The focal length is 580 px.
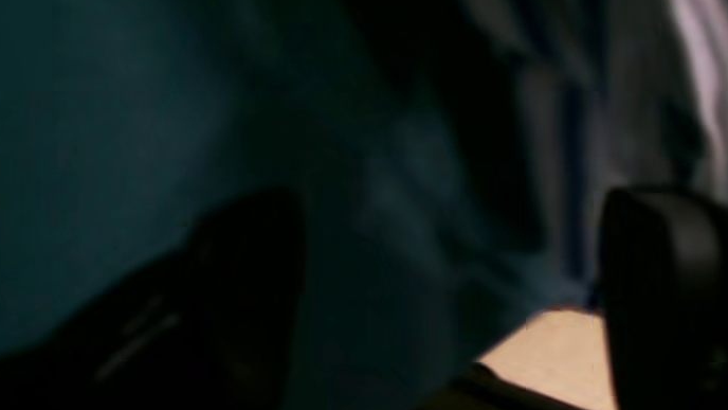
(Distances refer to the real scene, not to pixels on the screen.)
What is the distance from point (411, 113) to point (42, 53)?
7.7cm

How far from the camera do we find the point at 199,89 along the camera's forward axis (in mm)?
137

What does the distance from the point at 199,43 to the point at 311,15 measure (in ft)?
0.087

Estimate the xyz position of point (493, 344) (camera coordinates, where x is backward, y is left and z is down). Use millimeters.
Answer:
(-159, -37, 40)

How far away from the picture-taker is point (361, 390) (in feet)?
0.477

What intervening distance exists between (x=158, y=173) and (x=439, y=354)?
81 mm

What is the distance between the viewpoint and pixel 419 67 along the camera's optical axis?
15.3cm

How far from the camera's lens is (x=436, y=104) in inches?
6.06

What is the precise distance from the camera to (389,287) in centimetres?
14.9

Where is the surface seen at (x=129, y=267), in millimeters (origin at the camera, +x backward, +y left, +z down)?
(-129, 48, 14)

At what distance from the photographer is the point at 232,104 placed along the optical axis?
0.454ft

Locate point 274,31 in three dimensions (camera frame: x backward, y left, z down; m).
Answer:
(-0.143, 0.019, -0.039)

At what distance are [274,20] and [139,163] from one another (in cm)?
4.4

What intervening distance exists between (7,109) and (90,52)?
0.019 meters

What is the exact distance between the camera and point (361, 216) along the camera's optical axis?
14.8cm

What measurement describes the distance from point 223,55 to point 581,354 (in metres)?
1.024

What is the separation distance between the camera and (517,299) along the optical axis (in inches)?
6.40

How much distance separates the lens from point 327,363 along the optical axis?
0.470 ft
